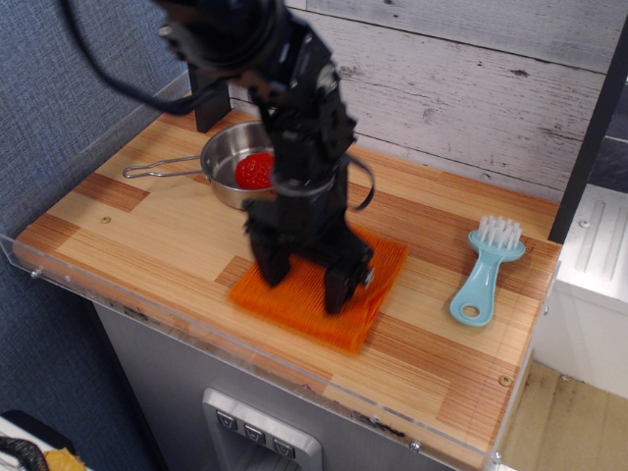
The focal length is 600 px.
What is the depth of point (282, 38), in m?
0.277
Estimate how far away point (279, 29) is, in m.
0.246
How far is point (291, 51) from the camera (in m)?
0.290
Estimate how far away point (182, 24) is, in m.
0.244
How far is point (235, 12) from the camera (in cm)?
23.2
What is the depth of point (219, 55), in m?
0.247
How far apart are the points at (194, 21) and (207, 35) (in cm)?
1.4
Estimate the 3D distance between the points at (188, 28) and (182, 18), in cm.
1.2
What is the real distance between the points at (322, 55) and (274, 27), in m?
0.064
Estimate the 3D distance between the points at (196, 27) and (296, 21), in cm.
5.9
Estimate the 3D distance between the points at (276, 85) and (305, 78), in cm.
2.1
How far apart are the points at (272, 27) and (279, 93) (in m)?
0.055
